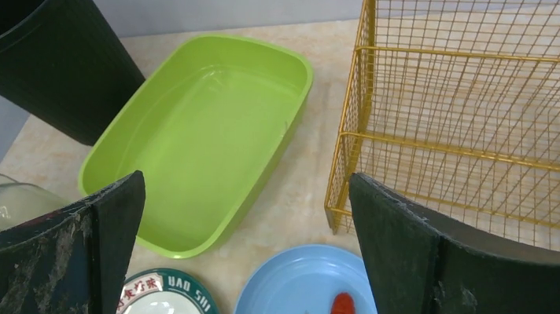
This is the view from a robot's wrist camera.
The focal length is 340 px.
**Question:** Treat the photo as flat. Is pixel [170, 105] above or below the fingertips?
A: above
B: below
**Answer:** A

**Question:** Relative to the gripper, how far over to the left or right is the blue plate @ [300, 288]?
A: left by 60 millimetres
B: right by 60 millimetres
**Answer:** B

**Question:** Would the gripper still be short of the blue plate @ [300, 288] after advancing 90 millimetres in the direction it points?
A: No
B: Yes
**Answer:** A

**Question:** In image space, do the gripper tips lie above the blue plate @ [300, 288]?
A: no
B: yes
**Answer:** B

